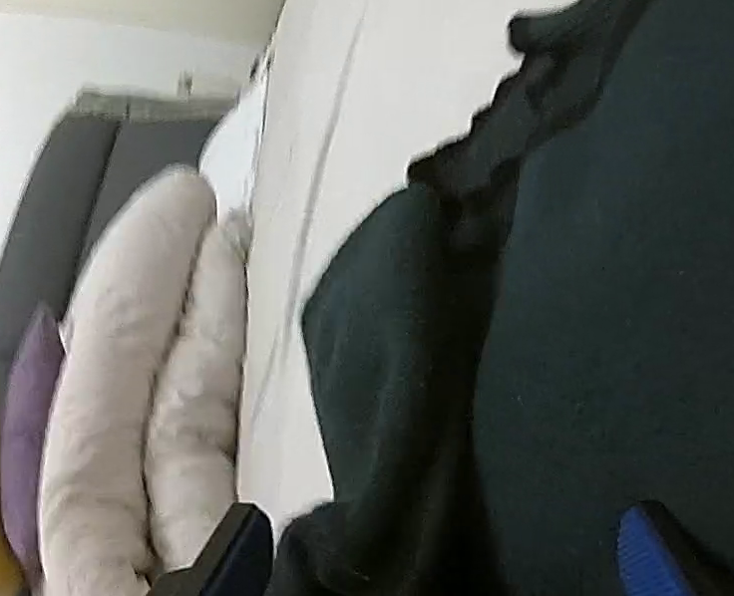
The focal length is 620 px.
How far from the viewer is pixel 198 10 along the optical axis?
8.043 ft

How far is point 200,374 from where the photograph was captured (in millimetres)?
901

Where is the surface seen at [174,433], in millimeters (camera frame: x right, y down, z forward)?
(-286, 192, 849)

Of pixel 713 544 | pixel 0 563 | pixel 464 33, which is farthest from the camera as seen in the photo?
pixel 0 563

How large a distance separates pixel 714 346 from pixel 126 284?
0.959 m

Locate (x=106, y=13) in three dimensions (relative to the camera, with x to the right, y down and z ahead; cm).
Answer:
(-122.1, -129.5, 239.4)

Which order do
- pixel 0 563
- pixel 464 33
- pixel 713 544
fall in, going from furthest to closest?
pixel 0 563
pixel 464 33
pixel 713 544

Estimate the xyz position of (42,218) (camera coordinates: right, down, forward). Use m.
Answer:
(-1.082, -0.272, 1.812)

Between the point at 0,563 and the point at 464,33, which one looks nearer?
the point at 464,33

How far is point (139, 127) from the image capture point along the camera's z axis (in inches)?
78.95

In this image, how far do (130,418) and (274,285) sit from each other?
0.340 meters

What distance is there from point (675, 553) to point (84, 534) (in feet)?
2.627

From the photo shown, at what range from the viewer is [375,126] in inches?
14.89

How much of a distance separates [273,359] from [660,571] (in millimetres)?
581

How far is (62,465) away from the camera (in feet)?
2.500

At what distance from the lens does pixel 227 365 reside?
0.926m

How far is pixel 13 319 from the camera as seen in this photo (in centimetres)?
163.8

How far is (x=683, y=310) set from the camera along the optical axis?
0.330 ft

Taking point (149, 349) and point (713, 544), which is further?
point (149, 349)

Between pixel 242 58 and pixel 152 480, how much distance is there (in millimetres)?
2274

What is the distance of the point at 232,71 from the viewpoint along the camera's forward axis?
2.581 meters

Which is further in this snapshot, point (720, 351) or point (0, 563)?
point (0, 563)

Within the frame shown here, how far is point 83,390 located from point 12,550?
1.207 feet
